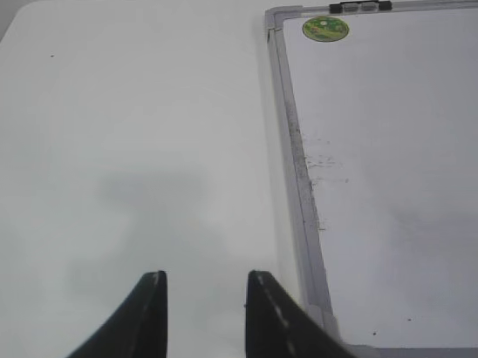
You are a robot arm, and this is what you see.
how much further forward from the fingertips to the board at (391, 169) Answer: About 27.5 cm.
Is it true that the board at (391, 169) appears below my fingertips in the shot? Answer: No.
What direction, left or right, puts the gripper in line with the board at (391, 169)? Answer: Right, that's it.
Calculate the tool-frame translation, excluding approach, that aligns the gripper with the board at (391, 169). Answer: Move 17.0 cm to the right and 4.8 cm down.
